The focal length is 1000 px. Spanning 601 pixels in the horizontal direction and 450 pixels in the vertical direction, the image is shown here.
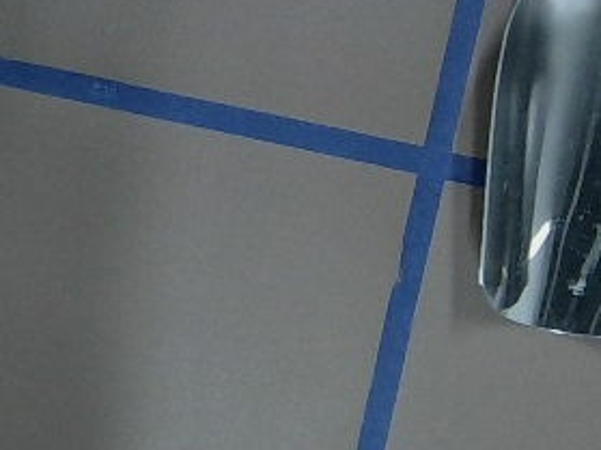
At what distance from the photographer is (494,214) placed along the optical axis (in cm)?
34.8

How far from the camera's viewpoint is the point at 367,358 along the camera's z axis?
0.364 m

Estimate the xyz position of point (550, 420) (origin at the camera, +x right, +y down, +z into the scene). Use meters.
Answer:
(0.089, 0.070, 0.372)

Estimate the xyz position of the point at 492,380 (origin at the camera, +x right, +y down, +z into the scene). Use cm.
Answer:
(6.8, 5.5, 36.9)

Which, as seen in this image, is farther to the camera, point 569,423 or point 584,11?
point 569,423

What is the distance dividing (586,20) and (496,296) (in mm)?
97

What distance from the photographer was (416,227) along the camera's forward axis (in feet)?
1.188

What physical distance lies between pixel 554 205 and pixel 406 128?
57 mm

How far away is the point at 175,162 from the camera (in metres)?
0.352

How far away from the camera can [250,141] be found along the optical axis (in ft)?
1.161

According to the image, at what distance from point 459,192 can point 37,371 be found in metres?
0.164

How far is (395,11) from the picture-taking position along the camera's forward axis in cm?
35.5

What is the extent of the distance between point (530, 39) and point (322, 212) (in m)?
0.092

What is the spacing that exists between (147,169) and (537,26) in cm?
14.1

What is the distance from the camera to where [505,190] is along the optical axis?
0.346m

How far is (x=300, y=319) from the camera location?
361 millimetres

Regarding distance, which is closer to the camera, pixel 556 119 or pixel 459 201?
pixel 556 119

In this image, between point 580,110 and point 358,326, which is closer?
point 580,110

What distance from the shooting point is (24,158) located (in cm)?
34.7

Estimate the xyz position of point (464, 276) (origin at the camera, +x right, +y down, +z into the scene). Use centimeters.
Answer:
(5.8, 1.8, 36.5)

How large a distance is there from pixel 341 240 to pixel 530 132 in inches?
2.94
